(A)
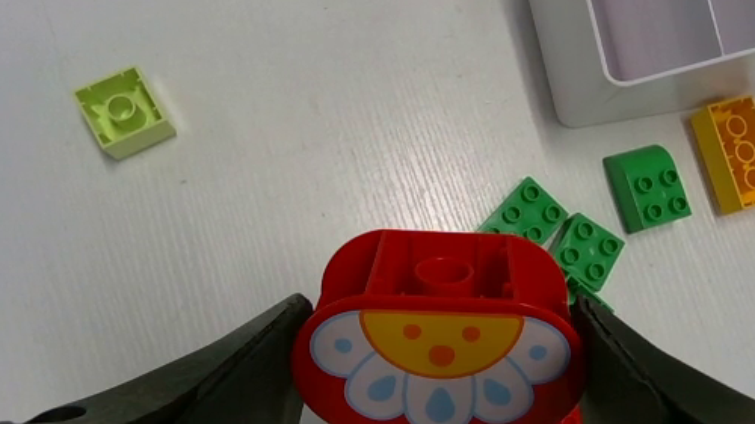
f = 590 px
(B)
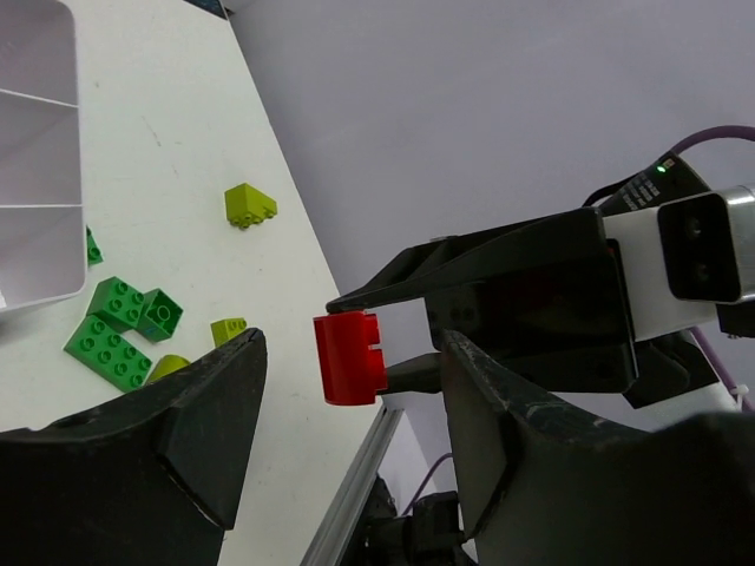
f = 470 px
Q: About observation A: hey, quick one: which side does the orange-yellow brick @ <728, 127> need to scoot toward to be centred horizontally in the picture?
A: Left
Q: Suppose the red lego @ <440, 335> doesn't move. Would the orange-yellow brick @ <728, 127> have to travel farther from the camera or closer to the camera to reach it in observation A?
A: Closer
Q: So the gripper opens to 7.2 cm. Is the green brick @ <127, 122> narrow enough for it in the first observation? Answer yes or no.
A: Yes
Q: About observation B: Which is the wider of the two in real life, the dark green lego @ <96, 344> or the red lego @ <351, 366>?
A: The dark green lego
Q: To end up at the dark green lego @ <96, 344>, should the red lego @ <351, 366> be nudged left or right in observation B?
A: Left
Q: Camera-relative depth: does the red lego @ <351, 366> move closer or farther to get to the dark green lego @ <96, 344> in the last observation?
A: Farther
